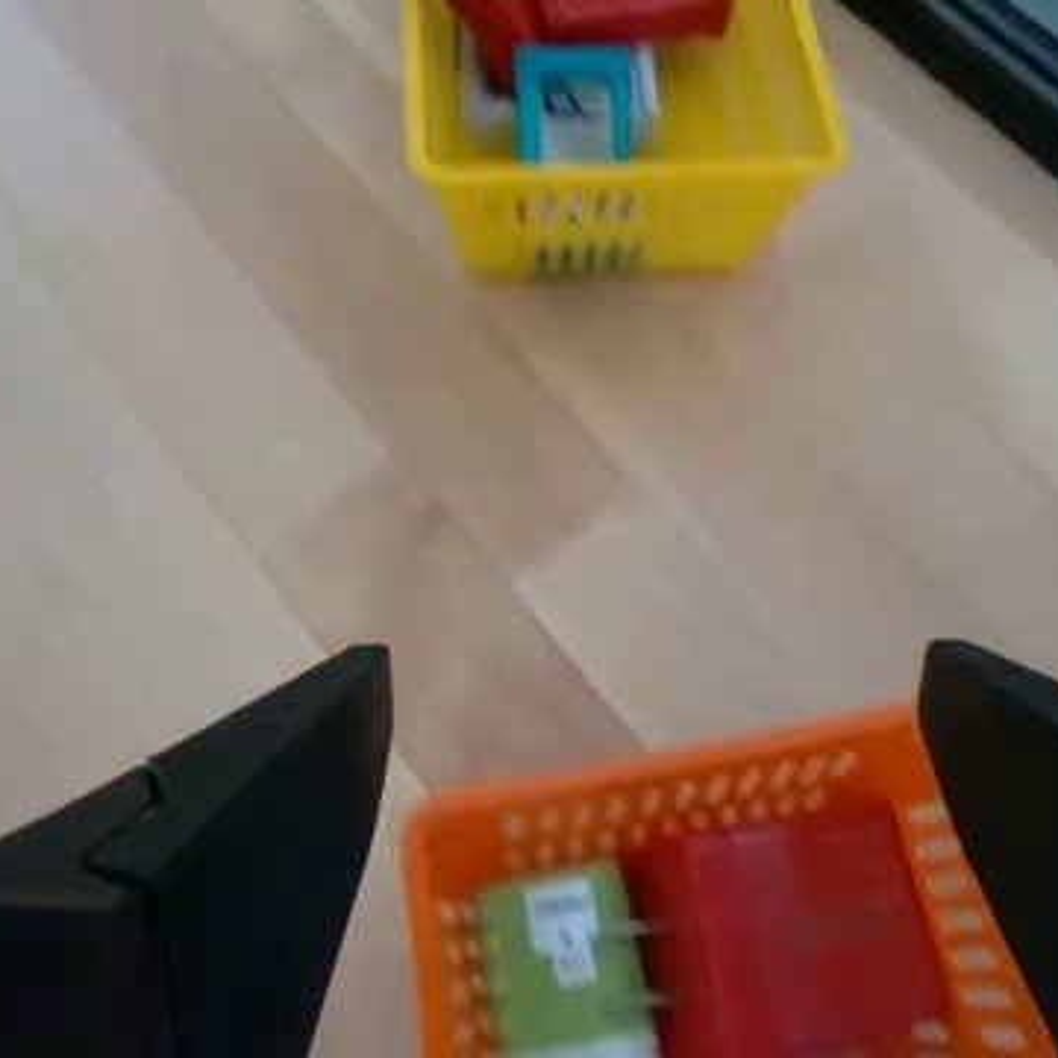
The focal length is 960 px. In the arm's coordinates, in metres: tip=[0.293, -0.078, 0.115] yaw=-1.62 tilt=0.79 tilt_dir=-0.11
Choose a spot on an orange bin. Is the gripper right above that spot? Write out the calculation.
Orange bin: pixel (501, 833)
Where the gripper would land: (612, 790)
Gap right in the image ≈ -0.021 m
Gap up in the image ≈ -0.006 m
Image right, in the arm's axes = (cos(yaw), sin(yaw)) = (cos(-1.62), sin(-1.62)) = (-0.049, -0.999)
Image up, in the arm's axes = (-sin(yaw), cos(yaw)) = (0.999, -0.049)
Move = gap right * image right + gap up * image up = -0.021 * (-0.049, -0.999) + (-0.006) * (0.999, -0.049) = (-0.005, 0.021) m
Goal = tip + move = (0.293, -0.078) + (-0.005, 0.021) = (0.288, -0.057) m
Distance to move = sqrt((-0.005)^2 + 0.021^2) = 0.022 m
Lined up (within 0.02 m)? 0.022 >= 0.02, so no
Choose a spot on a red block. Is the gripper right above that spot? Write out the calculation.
Red block: pixel (794, 968)
Where the gripper would land: (612, 790)
Gap right in the image ≈ 0.037 m
Gap up in the image ≈ -0.030 m
Image right, in the arm's axes = (cos(yaw), sin(yaw)) = (cos(-1.62), sin(-1.62)) = (-0.049, -0.999)
Image up, in the arm's axes = (-sin(yaw), cos(yaw)) = (0.999, -0.049)
Move = gap right * image right + gap up * image up = 0.037 * (-0.049, -0.999) + (-0.030) * (0.999, -0.049) = (-0.032, -0.035) m
Goal = tip + move = (0.293, -0.078) + (-0.032, -0.035) = (0.261, -0.113) m
Distance to move = sqrt((-0.032)^2 + (-0.035)^2) = 0.047 m
Lined up (within 0.02 m)? 0.047 >= 0.02, so no
